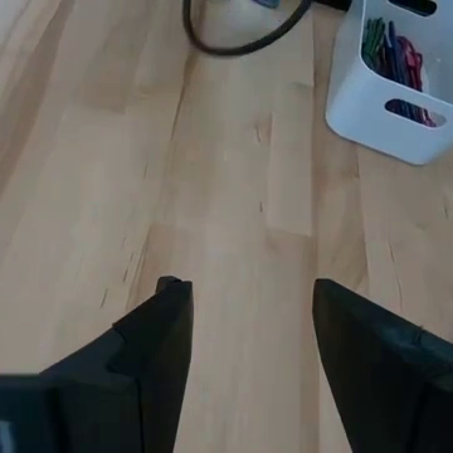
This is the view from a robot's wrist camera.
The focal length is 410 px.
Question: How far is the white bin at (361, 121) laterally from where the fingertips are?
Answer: Right: 126 millimeters

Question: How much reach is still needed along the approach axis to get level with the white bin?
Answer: Around 320 millimeters

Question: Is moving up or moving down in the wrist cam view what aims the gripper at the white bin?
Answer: Up

